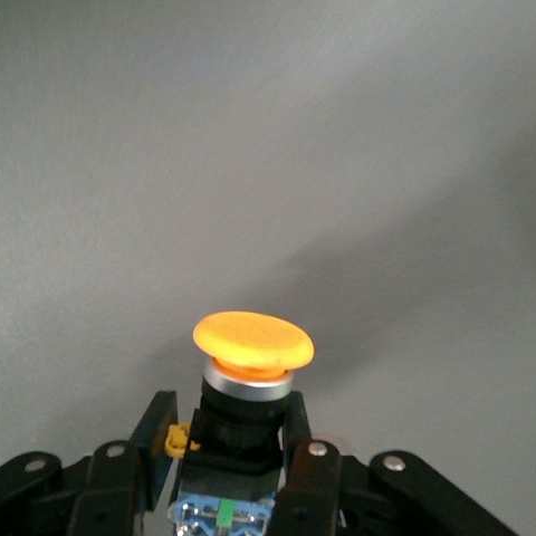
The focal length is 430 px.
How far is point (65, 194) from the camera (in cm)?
20.4
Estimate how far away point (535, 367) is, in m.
0.238
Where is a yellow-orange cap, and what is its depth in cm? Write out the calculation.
Position in the image: (246, 341)
Edge pixels: (193, 333), (313, 357)
Apparent size = sqrt((313 - 193)**2 + (357 - 333)**2) = 122 px
Real size ~ 4.0 cm
Distance = focal length * real size / apparent size = 430 * 4.0 / 122 = 14.1 cm
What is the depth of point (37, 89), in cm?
19.4
